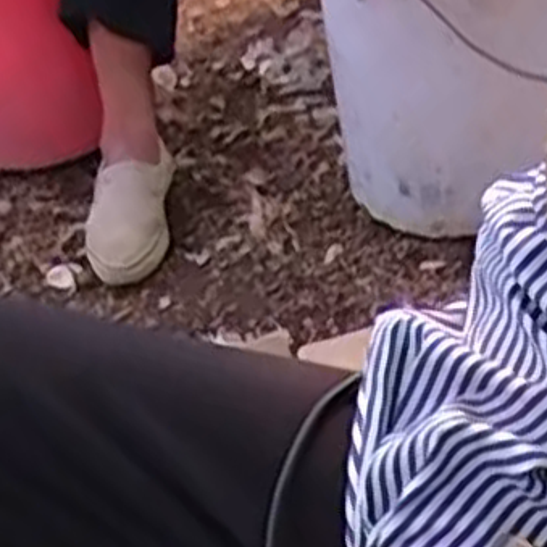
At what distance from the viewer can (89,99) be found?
1683mm

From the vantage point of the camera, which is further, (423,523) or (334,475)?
(334,475)

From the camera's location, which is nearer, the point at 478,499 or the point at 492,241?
the point at 478,499

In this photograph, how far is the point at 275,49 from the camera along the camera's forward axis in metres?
1.764

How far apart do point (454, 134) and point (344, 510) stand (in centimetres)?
82.0

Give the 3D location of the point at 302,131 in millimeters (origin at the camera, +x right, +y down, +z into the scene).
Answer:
(42, -199, 1547)

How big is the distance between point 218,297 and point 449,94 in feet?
1.150

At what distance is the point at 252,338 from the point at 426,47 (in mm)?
364

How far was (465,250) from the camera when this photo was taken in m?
1.280

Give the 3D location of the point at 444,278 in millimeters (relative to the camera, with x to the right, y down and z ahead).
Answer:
(197, 5, 1247)

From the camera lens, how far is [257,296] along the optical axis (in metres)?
1.266

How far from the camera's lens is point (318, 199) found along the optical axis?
1.406 meters

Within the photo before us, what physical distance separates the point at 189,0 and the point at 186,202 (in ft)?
2.078

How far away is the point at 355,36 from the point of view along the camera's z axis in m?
1.193

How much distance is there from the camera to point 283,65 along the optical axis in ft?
5.599

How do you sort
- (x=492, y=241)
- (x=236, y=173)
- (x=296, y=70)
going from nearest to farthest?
(x=492, y=241) → (x=236, y=173) → (x=296, y=70)

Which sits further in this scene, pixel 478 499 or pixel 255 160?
pixel 255 160

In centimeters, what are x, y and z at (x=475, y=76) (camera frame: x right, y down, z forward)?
(21.5, -20.9, 116.0)

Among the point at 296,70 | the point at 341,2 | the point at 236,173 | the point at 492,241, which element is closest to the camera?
the point at 492,241

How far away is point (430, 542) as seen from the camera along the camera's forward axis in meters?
0.397

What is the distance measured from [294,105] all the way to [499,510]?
1.256 metres

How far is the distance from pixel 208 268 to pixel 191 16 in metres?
0.711

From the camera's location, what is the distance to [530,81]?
116.9cm
